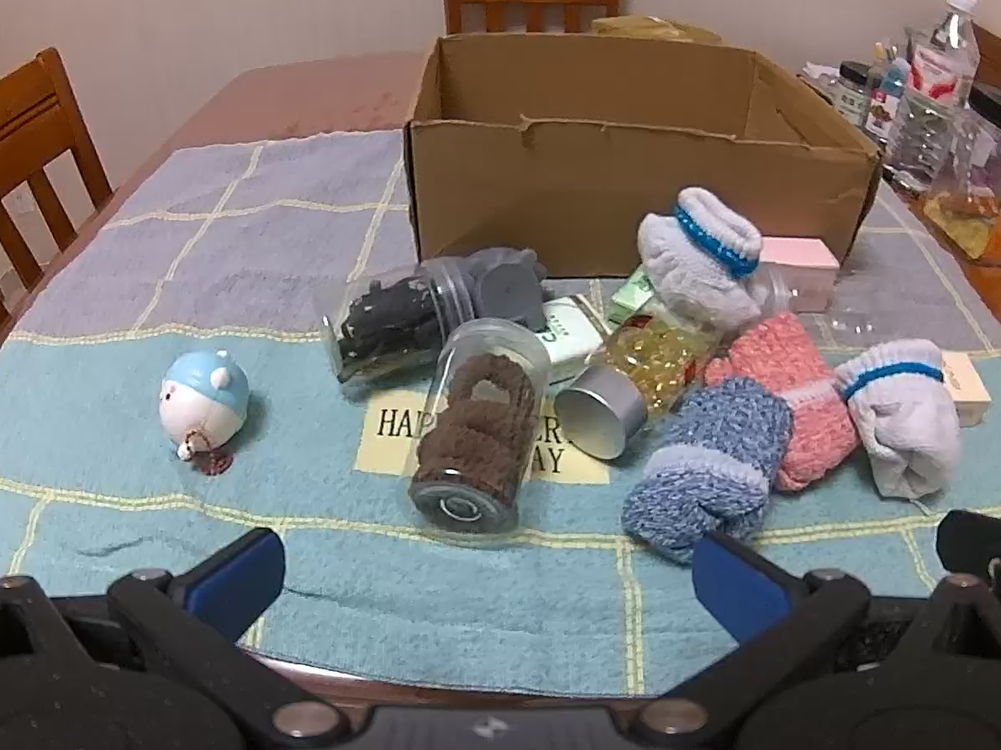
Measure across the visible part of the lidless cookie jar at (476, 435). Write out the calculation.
Actual size ≈ 9.7 cm
Endpoints: (456, 532), (502, 320)
Size in pixels = √((502 - 456)² + (532 - 320)²) = 217 px
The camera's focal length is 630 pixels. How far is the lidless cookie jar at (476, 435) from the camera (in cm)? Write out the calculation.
Distance = focal length · actual size / size in pixels = 630 · 9.7 / 217 = 28.2 cm
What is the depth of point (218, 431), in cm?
28.0
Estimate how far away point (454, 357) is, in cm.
29.2
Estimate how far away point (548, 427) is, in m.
0.31
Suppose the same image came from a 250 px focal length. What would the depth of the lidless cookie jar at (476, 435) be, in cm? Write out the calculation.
Distance = focal length · actual size / size in pixels = 250 · 9.7 / 217 = 11.2 cm
